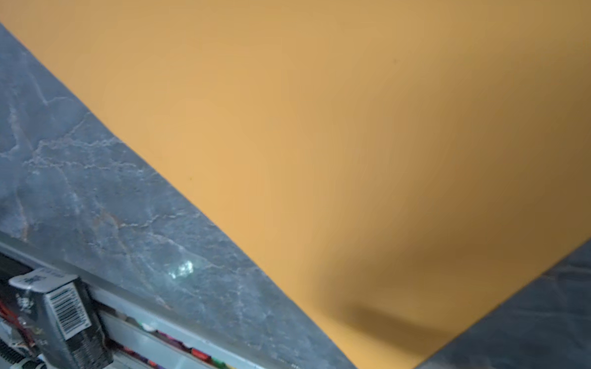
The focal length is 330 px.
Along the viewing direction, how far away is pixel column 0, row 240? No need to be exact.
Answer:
29cm
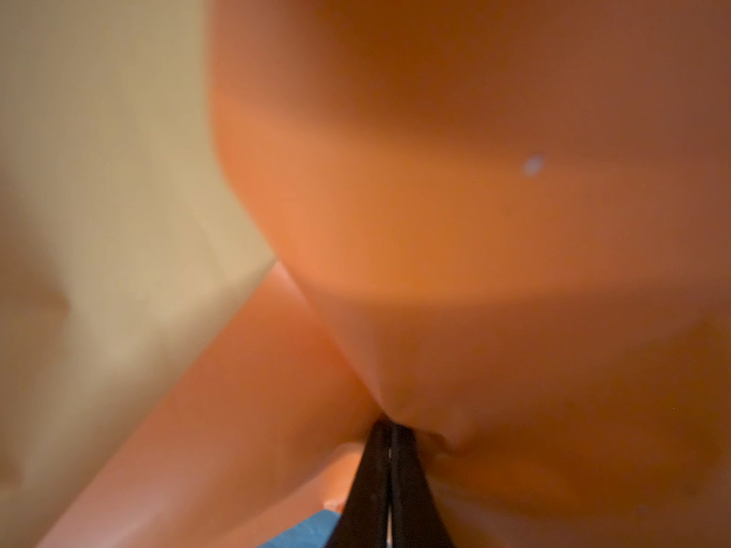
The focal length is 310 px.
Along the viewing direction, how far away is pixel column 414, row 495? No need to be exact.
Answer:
7cm
